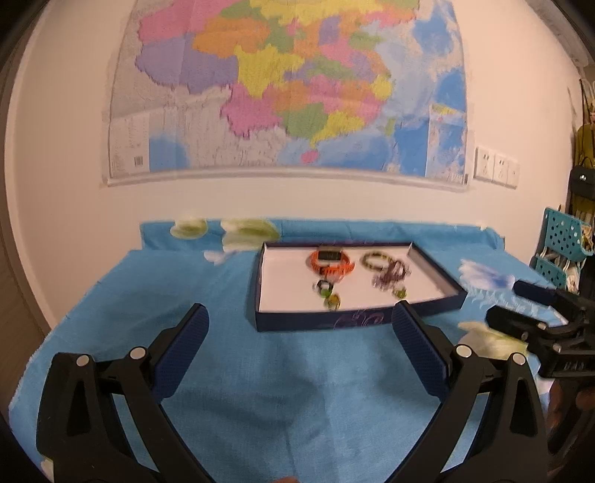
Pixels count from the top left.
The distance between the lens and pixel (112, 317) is 0.214 m.
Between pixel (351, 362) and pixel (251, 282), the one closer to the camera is pixel (351, 362).
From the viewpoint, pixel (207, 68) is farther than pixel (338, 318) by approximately 0.103 m.
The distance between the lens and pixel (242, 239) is 0.464 m.
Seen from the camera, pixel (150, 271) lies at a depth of 0.331 m.
